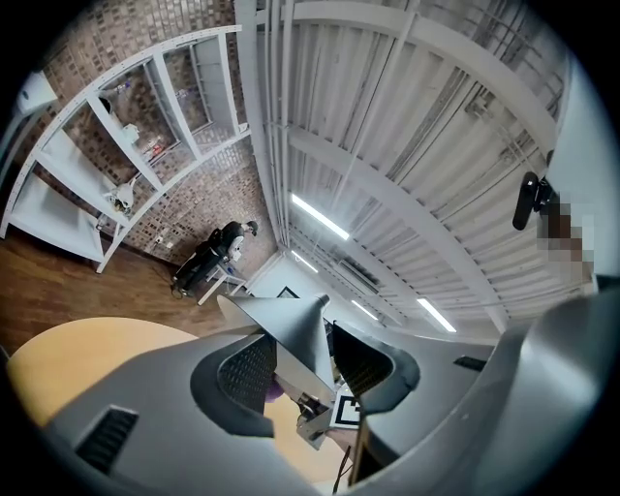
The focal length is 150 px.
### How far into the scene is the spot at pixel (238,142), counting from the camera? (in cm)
174.8 centimeters.

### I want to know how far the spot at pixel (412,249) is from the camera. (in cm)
220.7 centimeters.

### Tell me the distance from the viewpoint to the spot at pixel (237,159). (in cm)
194.0 centimeters.

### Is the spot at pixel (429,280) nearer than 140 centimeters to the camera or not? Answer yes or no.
No.

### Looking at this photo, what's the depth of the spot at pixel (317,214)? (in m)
2.258 meters.

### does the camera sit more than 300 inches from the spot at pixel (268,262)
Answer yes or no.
No.

